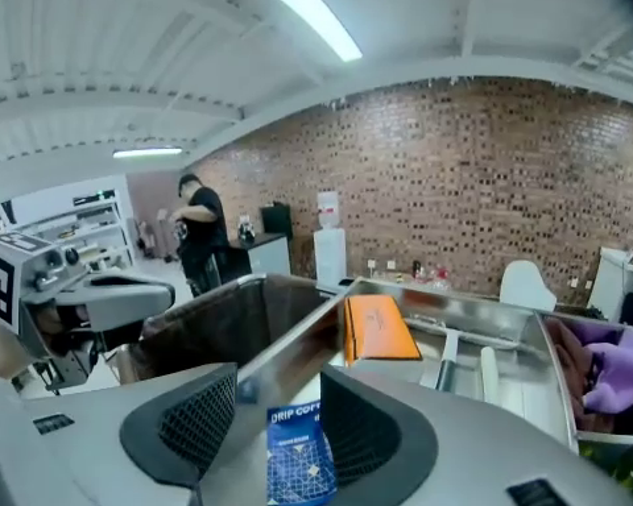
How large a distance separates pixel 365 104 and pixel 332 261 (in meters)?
2.344

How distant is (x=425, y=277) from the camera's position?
2.242 metres

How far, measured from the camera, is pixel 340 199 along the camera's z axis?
125.02 inches

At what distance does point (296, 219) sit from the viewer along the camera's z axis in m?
3.645

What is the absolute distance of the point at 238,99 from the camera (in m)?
3.037

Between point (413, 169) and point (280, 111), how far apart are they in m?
2.347

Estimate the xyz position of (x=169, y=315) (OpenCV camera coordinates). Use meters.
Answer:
(-0.343, 0.147, 0.376)

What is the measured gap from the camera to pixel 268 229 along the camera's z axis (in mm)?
3189

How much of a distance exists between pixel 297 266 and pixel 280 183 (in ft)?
5.209

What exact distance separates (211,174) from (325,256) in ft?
11.751

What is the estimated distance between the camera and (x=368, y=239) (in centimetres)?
315.4

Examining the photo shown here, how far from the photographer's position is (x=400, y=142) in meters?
2.561

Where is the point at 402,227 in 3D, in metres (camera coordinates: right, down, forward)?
(1.249, -0.376, 2.875)

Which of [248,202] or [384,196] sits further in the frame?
[248,202]

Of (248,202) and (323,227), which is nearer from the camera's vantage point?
(323,227)

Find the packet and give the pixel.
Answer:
(298,456)

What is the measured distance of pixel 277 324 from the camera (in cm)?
59.5
